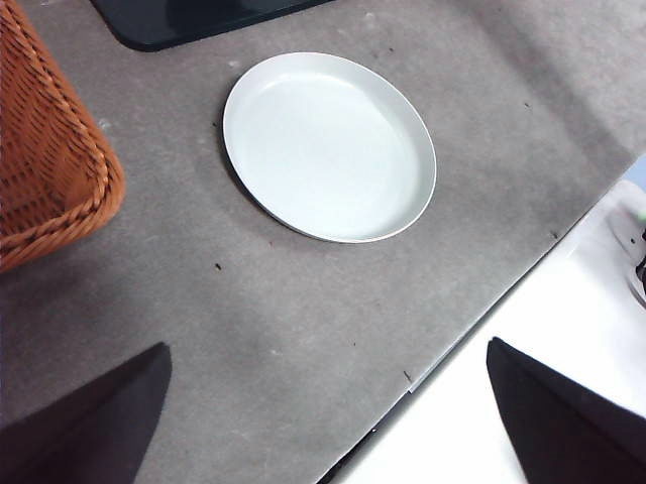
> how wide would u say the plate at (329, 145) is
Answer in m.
Just about 0.188 metres.
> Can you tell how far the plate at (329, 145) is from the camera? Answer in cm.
39.8 centimetres from the camera.
